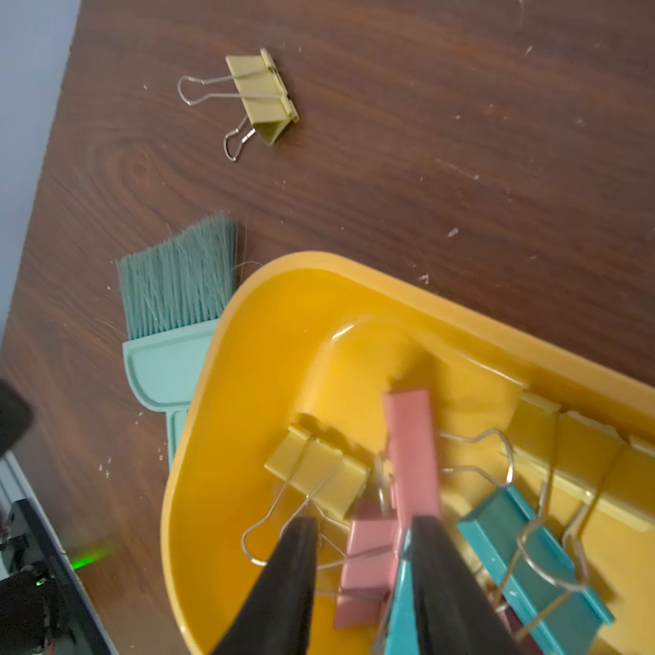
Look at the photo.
**Question:** How do I get my jaws over to the yellow clip at (251, 69)? Need all three directions. In inches, please. Use a full sentence.
**Answer:** Along the gripper's own axes, the yellow clip at (251, 69) is offset from the fingertips by 2.4 in to the left, 4.8 in up and 8.3 in forward.

